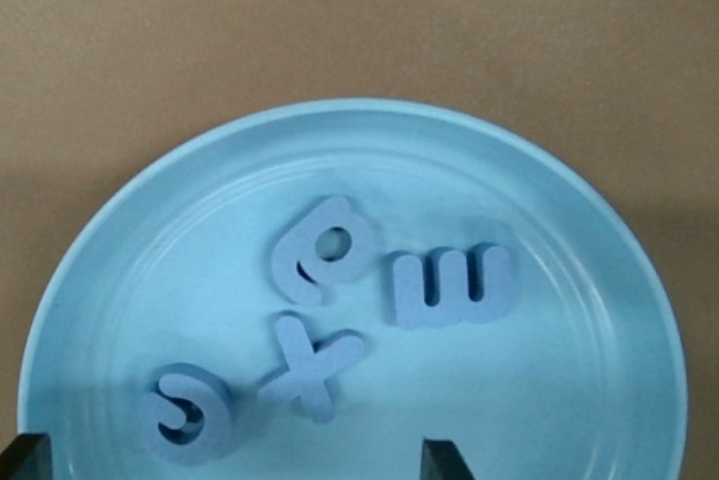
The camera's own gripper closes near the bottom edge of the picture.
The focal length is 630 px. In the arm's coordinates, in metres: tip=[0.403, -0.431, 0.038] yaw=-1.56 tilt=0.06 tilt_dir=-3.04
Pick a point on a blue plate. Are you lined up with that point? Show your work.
Blue plate: at (557, 394)
Going straight down, the gripper lands at: (244, 401)
Error right in the picture ≈ 0.102 m
Error up in the picture ≈ 0.001 m
Picture right, in the arm's axes = (cos(yaw), sin(yaw)) = (cos(-1.56), sin(-1.56)) = (0.011, -1.000)
Picture up, in the arm's axes = (-sin(yaw), cos(yaw)) = (1.000, 0.011)
Move = error right * picture right + error up * picture up = 0.102 * (0.011, -1.000) + 0.001 * (1.000, 0.011) = (0.002, -0.102) m
Target = tip + move = (0.403, -0.431) + (0.002, -0.102) = (0.405, -0.533) m
Distance to move = sqrt(0.002^2 + (-0.102)^2) = 0.102 m
Lined up (within 0.02 m)? 0.102 >= 0.02, so no
